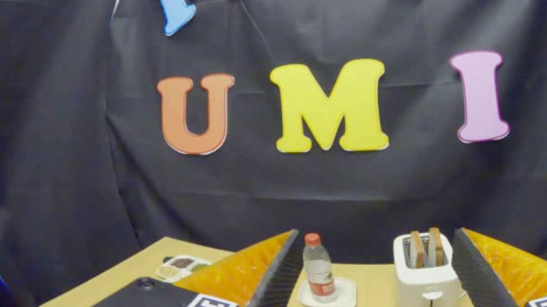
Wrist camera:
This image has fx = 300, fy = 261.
Prompt: what is distance of the point at (414, 89) to the camera
Response: 0.774 m

Prompt: Guess how far the white toaster at (427, 292) is from the lens.
Response: 0.438 m

Prompt: Give the depth of the white coaster at (330, 296) relative to the camera.
Response: 0.624 m

Prompt: Can you tell how far the point at (360, 122) is from the camera?
Response: 0.847 m

Prompt: What's the depth to the point at (308, 179)?
Response: 0.926 m

Prompt: Measured from the camera, is the point at (530, 24) farther than the point at (254, 0)?
Response: No

Prompt: Looking at this photo, what's the depth of the point at (409, 30)?
Response: 0.759 m

